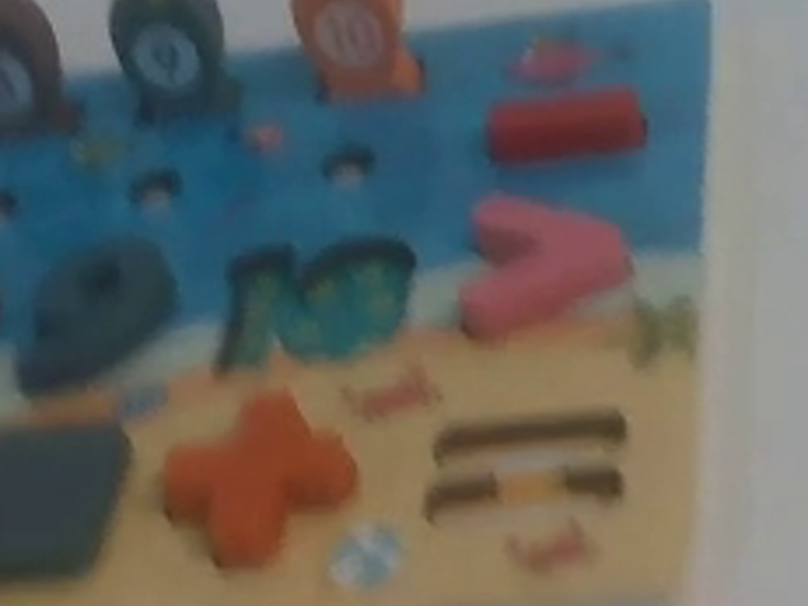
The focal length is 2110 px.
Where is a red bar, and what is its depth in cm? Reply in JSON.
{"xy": [575, 124], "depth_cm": 43.2}
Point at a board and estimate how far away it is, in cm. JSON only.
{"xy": [187, 348], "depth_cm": 40.8}
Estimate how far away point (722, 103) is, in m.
0.446
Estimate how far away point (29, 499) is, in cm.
38.2
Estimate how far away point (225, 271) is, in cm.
42.4
